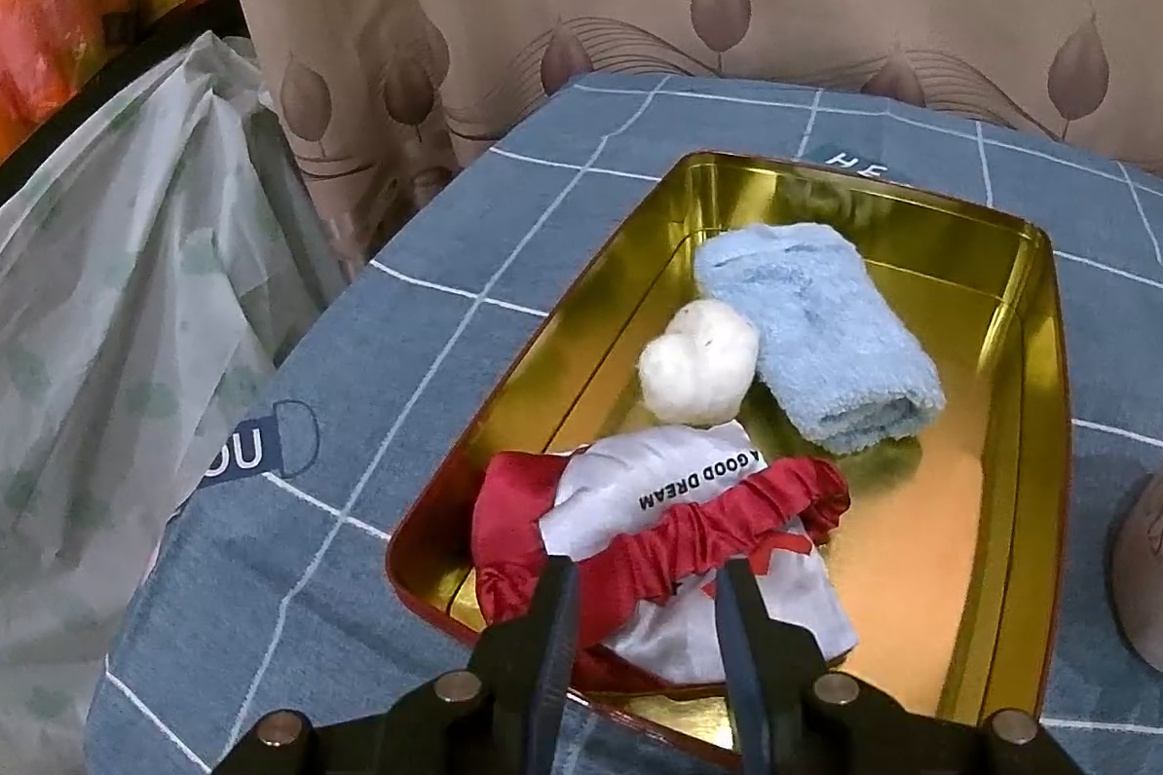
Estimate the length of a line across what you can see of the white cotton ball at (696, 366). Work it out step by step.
True span ≈ 3.8 cm
Edge pixels: (661, 333), (740, 406)
Span in the image = √((740 − 661)² + (406 − 333)²) = 108 px
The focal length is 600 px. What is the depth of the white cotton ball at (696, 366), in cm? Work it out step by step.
Depth = focal length × true span ÷ span in the image = 600 × 3.8 ÷ 108 = 21.1 cm
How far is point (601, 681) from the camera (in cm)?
15.2
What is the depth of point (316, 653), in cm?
18.3
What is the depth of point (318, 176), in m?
0.492
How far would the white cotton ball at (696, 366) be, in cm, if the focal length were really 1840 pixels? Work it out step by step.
Depth = focal length × true span ÷ span in the image = 1840 × 3.8 ÷ 108 = 64.7 cm
